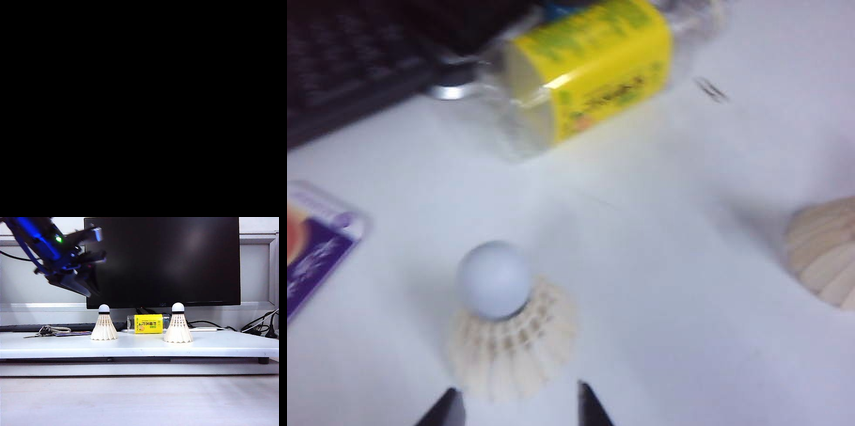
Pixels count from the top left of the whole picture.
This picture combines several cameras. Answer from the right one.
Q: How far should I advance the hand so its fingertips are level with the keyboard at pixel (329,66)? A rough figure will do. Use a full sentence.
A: Along the gripper's pointing direction, the keyboard at pixel (329,66) lies ahead of the fingertips by 22 centimetres.
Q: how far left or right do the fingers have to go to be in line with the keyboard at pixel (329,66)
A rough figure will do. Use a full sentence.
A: Measured sideways from the fingers, the position of the keyboard at pixel (329,66) is 14 centimetres left.
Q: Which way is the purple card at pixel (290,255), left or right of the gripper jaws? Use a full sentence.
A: From the hand's current position, the purple card at pixel (290,255) is to the left.
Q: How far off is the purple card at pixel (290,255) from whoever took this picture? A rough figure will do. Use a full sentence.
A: The depth of the purple card at pixel (290,255) is 23 centimetres.
